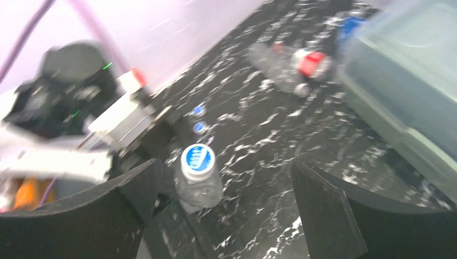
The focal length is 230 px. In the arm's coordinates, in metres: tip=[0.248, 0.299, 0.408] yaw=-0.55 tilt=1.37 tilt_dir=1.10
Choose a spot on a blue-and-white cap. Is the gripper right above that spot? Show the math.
Blue-and-white cap: pixel (197, 156)
Spot straight below the gripper: (296, 223)
Gap right in the picture ≈ -0.044 m
Gap up in the picture ≈ 0.026 m
Picture right, in the arm's axes = (cos(yaw), sin(yaw)) = (cos(-0.55), sin(-0.55)) = (0.853, -0.523)
Picture up, in the arm's axes = (-sin(yaw), cos(yaw)) = (0.523, 0.853)
Move = gap right × picture right + gap up × picture up = -0.044 × (0.853, -0.523) + 0.026 × (0.523, 0.853) = (-0.024, 0.045) m
New position = tip + move = (0.248, 0.299) + (-0.024, 0.045) = (0.224, 0.344) m
Distance to move = √((-0.024)² + 0.045²) = 0.051 m
Lined up (within 0.02 m)? 0.051 ≥ 0.02, so no
